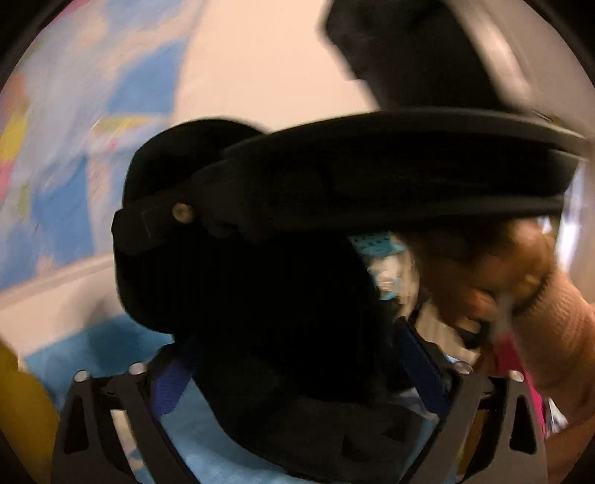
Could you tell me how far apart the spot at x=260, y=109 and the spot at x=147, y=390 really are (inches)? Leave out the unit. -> 18.2
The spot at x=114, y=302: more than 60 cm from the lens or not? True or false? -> false
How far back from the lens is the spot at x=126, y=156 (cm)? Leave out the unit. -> 22.4
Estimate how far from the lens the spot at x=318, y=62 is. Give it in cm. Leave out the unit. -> 44.0
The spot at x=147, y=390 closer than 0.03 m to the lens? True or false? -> false
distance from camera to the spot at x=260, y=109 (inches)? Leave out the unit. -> 15.0
